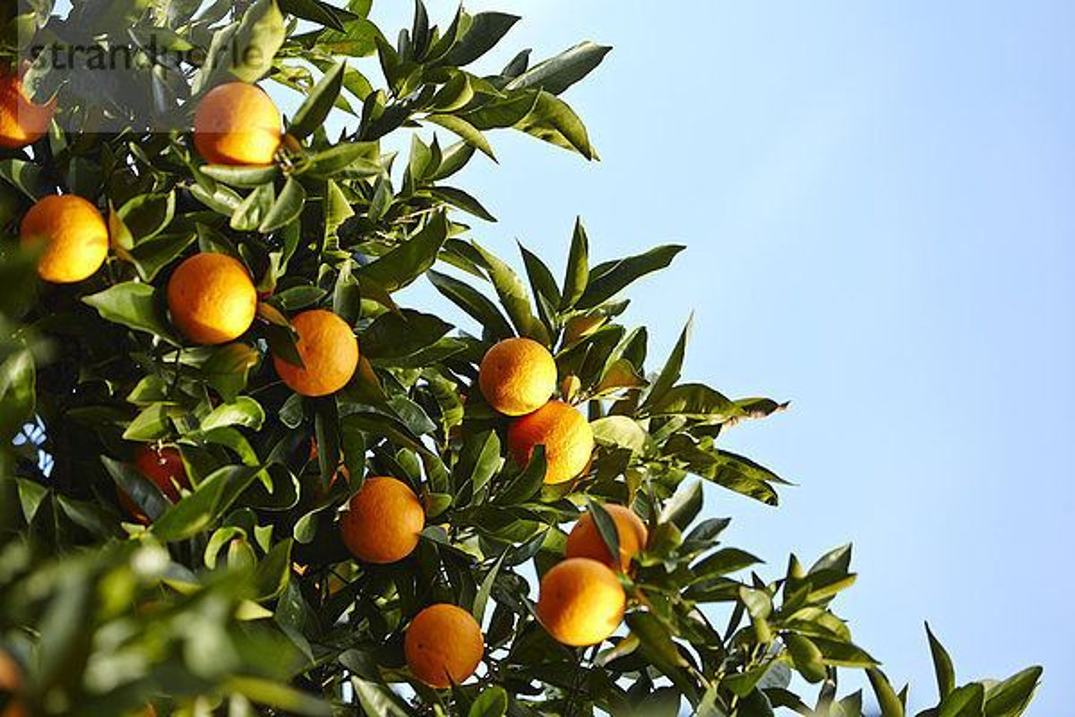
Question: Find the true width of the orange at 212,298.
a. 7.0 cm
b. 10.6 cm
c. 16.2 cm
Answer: a.

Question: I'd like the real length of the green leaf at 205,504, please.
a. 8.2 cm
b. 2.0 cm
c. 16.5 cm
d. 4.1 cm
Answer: a.

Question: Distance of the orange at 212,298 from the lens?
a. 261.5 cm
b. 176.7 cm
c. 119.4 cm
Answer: c.

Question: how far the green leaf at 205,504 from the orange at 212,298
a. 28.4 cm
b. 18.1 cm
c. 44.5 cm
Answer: b.

